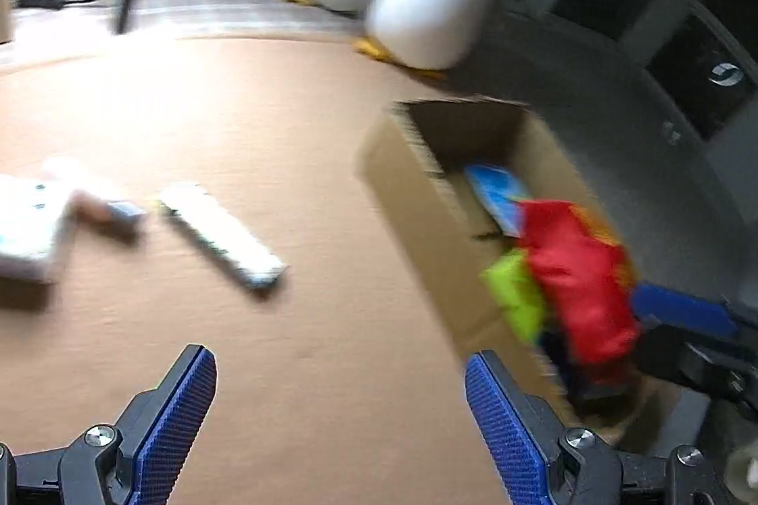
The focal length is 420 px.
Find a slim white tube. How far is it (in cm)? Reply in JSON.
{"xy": [223, 234], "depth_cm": 25.7}
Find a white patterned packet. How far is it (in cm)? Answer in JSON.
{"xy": [0, 227], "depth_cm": 18.0}
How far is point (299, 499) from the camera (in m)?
0.20
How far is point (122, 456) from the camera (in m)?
0.07
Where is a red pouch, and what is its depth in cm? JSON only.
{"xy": [582, 278], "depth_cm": 23.1}
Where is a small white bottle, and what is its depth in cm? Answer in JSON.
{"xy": [95, 198], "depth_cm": 22.7}
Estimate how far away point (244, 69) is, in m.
0.36
